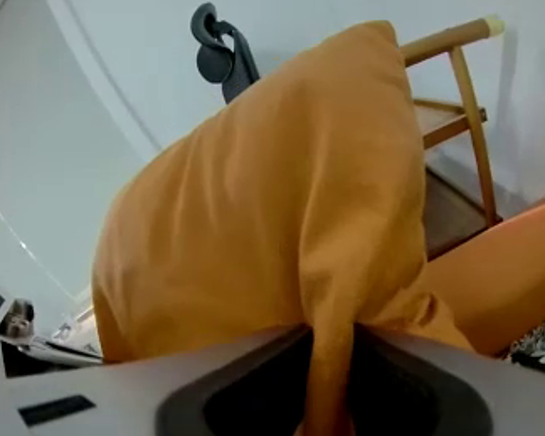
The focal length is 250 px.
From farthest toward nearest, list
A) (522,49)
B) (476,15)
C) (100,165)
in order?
(100,165)
(476,15)
(522,49)

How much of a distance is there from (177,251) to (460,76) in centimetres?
37.1

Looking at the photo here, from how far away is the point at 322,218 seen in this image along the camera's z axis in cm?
10.0

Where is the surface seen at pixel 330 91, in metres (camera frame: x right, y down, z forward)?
(0.024, -0.057, 0.104)

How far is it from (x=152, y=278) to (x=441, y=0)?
536 mm

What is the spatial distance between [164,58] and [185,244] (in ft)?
3.518

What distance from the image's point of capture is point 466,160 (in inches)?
19.56

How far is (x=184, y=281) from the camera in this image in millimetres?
130

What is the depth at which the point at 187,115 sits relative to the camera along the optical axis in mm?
997

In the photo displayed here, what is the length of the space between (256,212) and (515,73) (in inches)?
16.41

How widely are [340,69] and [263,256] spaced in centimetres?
9.3

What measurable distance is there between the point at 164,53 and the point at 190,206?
106.2cm

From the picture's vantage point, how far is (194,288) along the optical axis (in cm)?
12.8

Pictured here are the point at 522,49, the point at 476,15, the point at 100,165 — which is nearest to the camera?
the point at 522,49

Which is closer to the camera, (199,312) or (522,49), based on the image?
(199,312)

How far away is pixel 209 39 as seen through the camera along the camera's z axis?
22.34 inches

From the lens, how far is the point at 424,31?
38.0 cm

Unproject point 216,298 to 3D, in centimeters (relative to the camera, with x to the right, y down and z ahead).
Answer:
(-2.8, 3.9, 12.5)

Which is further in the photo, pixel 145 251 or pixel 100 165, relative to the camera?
pixel 100 165

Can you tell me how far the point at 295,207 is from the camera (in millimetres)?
109

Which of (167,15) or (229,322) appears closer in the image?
(229,322)

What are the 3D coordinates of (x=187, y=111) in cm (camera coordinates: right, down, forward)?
(-35.5, -41.9, 99.0)

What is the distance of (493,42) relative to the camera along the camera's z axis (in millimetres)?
232
